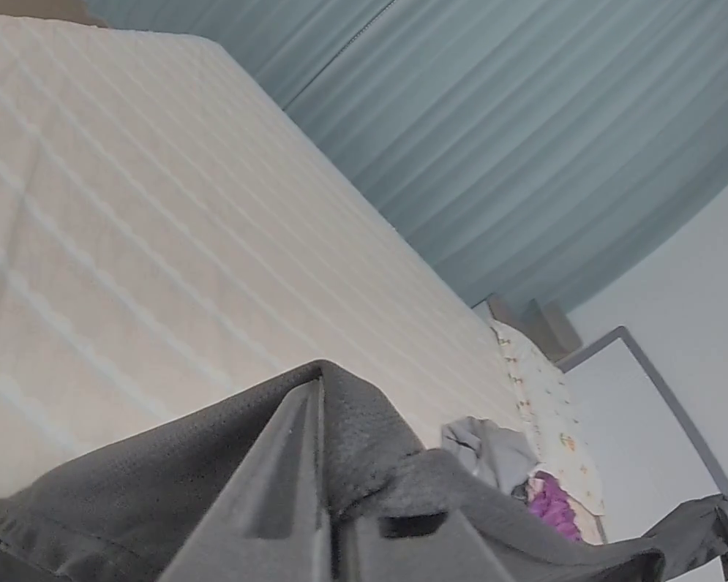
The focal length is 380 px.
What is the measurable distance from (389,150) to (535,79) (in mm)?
668

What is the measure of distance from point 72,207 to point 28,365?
194 mm

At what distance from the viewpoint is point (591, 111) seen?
4.382ft

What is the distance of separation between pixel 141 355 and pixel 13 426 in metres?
0.143

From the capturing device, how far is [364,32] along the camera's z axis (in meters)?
1.224

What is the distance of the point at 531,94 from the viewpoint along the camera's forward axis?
131.9 cm

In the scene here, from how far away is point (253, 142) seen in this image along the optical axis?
0.820 metres

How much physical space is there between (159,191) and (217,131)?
30.1 cm

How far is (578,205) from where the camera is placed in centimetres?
157.7

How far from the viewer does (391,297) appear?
93.5 cm

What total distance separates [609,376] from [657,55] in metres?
1.363

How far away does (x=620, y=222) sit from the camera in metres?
1.613

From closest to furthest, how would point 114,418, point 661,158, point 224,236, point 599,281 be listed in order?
point 114,418, point 224,236, point 661,158, point 599,281

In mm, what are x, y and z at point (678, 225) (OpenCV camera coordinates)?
(1598, -240, 1600)

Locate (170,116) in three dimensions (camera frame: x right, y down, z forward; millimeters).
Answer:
(-363, -313, 599)

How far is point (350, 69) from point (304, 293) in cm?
108.7

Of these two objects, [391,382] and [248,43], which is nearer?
[391,382]

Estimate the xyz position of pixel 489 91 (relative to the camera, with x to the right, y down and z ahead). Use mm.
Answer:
(516, -767, 1325)

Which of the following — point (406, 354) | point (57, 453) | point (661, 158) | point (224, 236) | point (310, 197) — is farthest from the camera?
point (661, 158)

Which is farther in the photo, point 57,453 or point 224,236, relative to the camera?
point 224,236

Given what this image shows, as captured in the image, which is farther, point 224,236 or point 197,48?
point 197,48

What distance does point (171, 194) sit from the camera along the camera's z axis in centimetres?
49.9

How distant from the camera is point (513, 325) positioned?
5.938 ft
